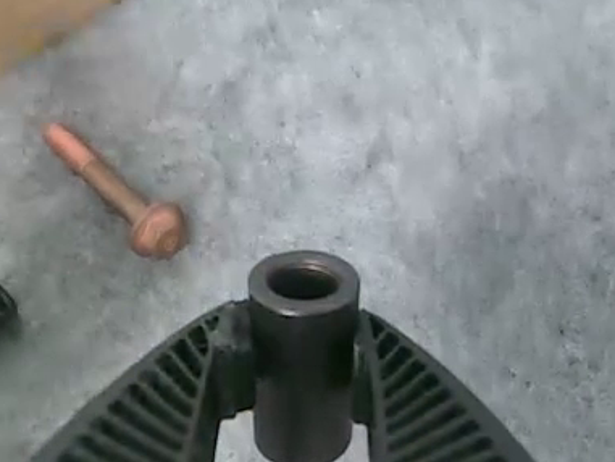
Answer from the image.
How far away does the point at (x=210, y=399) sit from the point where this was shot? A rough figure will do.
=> 11 cm
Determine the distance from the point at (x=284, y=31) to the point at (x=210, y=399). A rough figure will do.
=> 19 cm
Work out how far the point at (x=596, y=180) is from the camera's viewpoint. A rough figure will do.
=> 23 cm
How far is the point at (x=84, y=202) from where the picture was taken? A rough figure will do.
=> 27 cm
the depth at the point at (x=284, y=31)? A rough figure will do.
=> 28 cm
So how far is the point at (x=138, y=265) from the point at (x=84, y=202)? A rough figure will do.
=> 3 cm
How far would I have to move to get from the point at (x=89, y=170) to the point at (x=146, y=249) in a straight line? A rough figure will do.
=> 4 cm
